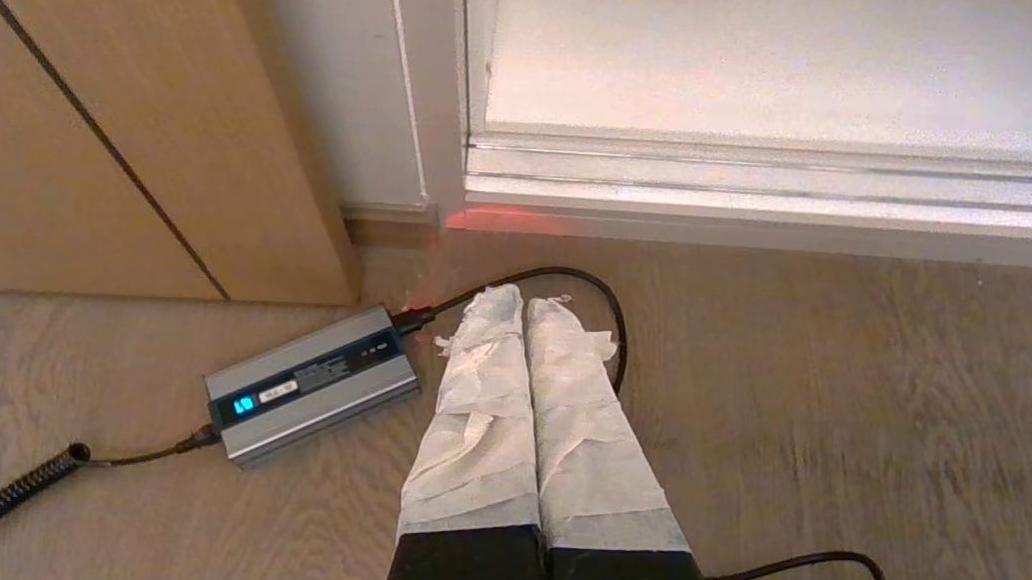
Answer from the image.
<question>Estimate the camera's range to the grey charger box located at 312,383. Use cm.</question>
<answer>The camera is 74.2 centimetres from the grey charger box located at 312,383.</answer>
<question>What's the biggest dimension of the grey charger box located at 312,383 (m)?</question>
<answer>Somewhere around 0.230 metres.</answer>
